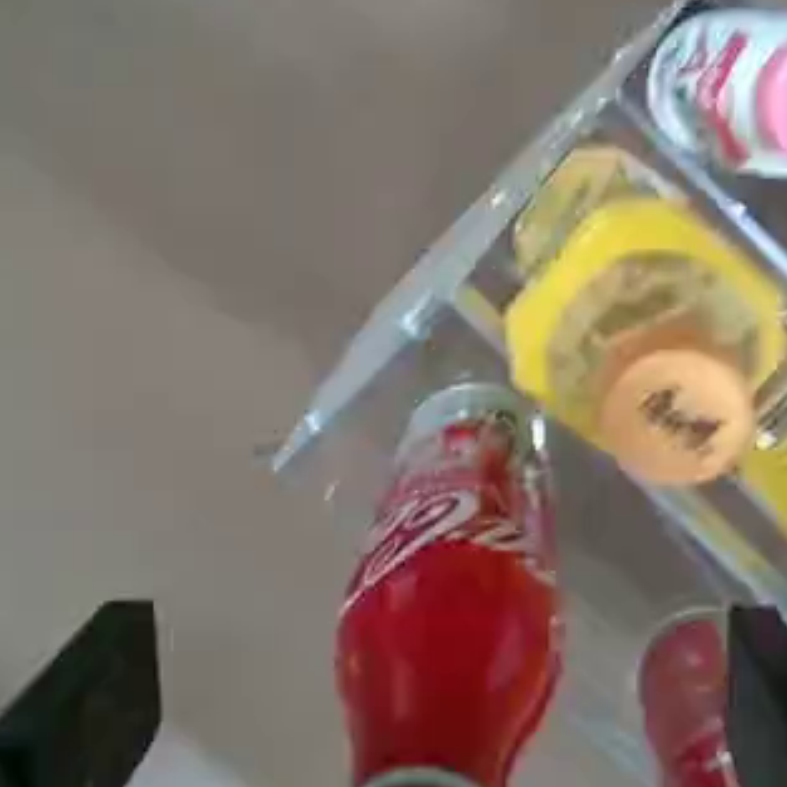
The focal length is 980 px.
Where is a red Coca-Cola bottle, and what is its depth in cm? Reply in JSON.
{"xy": [448, 622], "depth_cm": 16.6}
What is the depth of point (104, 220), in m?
0.502
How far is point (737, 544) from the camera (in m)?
0.340
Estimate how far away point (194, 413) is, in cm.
52.4
